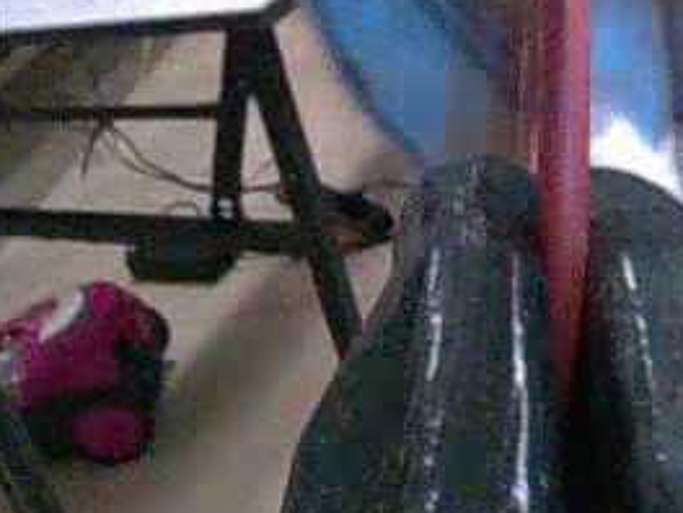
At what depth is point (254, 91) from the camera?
0.80m

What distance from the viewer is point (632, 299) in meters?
0.07

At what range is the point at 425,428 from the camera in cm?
6.4

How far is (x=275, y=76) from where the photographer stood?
791 millimetres

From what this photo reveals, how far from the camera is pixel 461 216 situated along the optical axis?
7.7 centimetres

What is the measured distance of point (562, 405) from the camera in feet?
0.23
